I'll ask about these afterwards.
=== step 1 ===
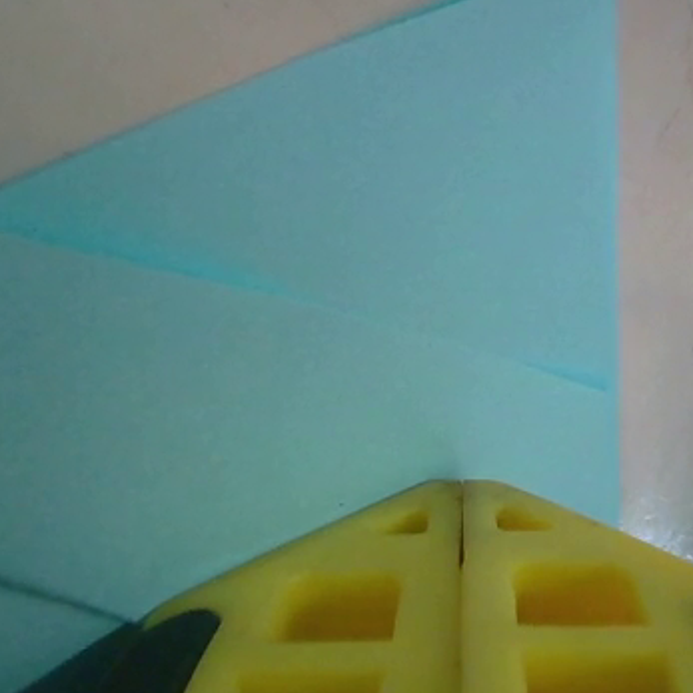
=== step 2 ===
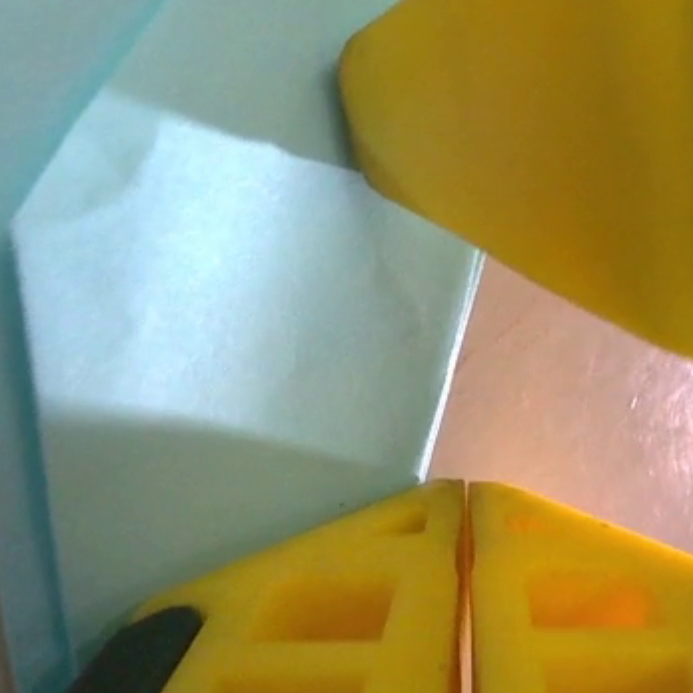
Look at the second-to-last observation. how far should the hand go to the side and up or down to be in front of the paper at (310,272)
Left: 1.3 cm, up: 3.9 cm
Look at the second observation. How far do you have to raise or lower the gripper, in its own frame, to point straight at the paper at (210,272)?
Up: 3.7 cm
